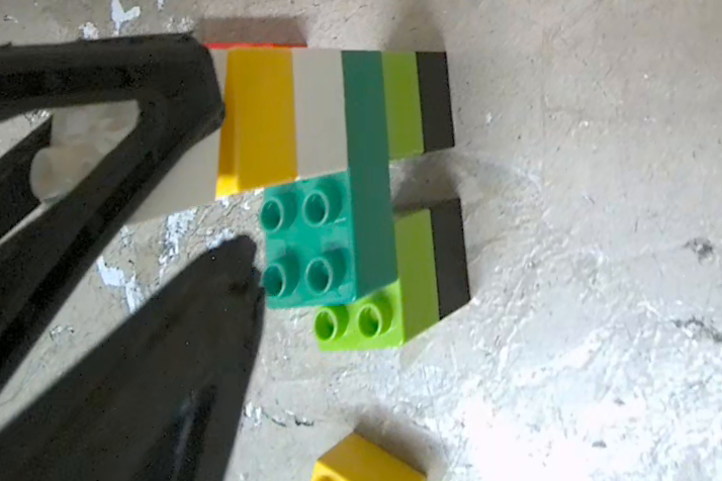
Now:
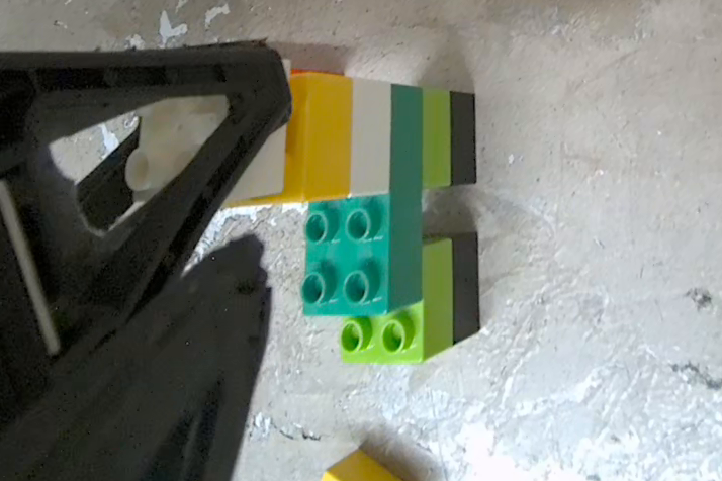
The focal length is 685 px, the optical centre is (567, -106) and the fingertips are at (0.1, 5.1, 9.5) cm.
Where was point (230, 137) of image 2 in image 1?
[135, 153]
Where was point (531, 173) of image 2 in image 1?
[511, 131]
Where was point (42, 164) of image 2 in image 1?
out of view
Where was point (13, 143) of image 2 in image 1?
out of view
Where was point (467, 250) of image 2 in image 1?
[450, 217]
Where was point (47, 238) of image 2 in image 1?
out of view
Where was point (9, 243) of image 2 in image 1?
out of view
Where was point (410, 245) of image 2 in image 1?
[379, 222]
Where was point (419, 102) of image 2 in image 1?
[379, 69]
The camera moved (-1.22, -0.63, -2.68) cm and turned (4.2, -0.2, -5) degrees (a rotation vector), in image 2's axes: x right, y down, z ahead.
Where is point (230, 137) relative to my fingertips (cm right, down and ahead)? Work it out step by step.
Same point in image 1: (135, 153)
Lens distortion: small
With the camera's turn undone = (135, 153) rotated by (-4.2, 0.2, 5) degrees = (102, 171)
Shift in x = 102 - 230 = -128 px
Pixels from centre = 102 - 567 = -465 px
Depth = (focal length * move right - pixels from centre * move ahead) / shift = (685 * (-1.22) - (-465) * (-2.68)) / (-128) = (-835.7 - 1246.2) / (-128) = -2081.9 / (-128) = 16.3 cm
Right of the camera ~ -8.0 cm
Down from the camera ~ 5.4 cm
From the fingertips = (right, down, depth) - fingertips = (-8.0, 5.4, 16.3) - (0.1, 5.1, 9.5) = (-8.1, 0.3, 6.8) cm
Between the fingers? no
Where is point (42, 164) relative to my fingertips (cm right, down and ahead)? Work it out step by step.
Same point in image 1: out of view, so can't triangulate
Estimated depth ~ 11.8 cm
Right of the camera ~ -9.1 cm
Down from the camera ~ 4.4 cm
From the fingertips = (right, down, depth) - fingertips = (-9.1, 4.4, 11.8) - (0.1, 5.1, 9.5) = (-9.2, -0.7, 2.3) cm
Between the fingers? no
